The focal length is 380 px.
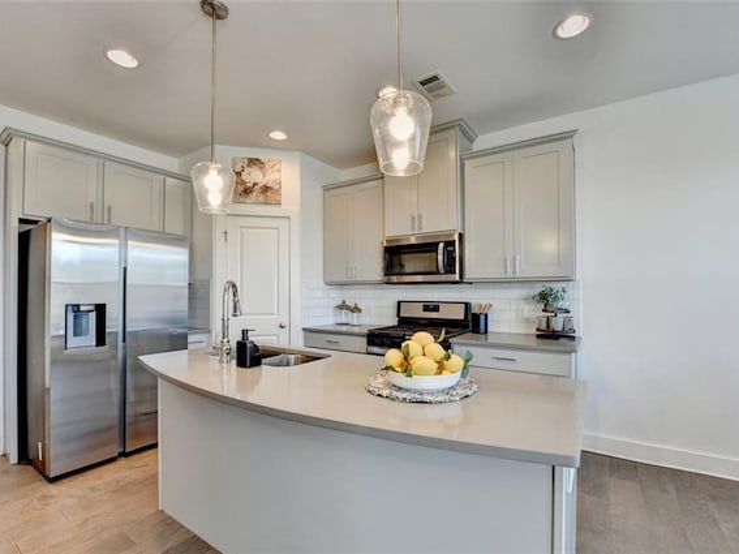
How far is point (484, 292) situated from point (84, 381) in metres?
3.17

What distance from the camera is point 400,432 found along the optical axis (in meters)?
1.02

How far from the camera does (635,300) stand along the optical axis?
9.10 ft

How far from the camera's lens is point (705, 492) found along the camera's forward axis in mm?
2302

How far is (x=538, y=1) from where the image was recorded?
71.8 inches

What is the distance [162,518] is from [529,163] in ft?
11.0

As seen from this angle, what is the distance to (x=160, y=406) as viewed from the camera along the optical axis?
6.97 ft

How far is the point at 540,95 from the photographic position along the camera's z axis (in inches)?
108

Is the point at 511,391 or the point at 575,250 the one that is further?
the point at 575,250

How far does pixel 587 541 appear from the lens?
1885 mm

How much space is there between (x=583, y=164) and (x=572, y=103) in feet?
1.53

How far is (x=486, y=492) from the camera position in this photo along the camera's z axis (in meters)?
1.07

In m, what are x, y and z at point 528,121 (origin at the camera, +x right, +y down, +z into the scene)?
(1.33, -1.29, 3.17)

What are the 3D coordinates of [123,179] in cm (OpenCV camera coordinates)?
(-214, -85, 335)

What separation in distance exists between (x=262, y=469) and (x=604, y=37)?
2.76 meters

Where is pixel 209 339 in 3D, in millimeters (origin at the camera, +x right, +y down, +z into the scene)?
(-1556, 608, 3736)

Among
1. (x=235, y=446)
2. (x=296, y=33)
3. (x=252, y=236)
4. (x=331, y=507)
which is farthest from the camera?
(x=252, y=236)

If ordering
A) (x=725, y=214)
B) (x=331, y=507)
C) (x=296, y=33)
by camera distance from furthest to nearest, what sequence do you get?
(x=725, y=214) > (x=296, y=33) > (x=331, y=507)

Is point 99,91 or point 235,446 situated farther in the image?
point 99,91

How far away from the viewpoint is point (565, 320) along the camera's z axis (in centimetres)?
296

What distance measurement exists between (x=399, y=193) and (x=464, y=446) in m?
2.76

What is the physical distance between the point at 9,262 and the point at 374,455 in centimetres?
324

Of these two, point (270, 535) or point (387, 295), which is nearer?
point (270, 535)
